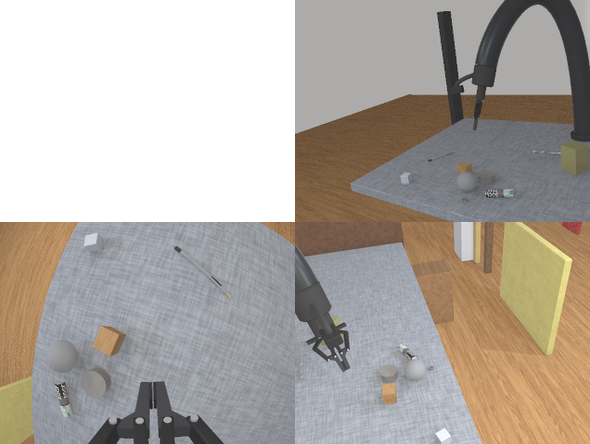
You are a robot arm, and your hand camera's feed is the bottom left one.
I need the actual distance from the block seen at [108, 340] to the battery seen at [63, 398], not the on-screen one. No need to be exact. Approx. 6 inches
Does the spot at [59, 328] appear deeper in the image than the pen seen at [202, 270]? Answer yes or no. Yes
Tell me how far it is between the pen seen at [202, 270] and the ball seen at [61, 356]. No need to be exact. Approx. 10 inches
Is it the battery seen at [63, 398] or the ball seen at [61, 356] that's farther from the camera? The battery
Depth to the cube seen at [93, 242], please. No need to be exact. Approx. 9 inches
Does the block seen at [108, 340] sit beyond the 10 inches mark from the camera? Answer yes or no. No
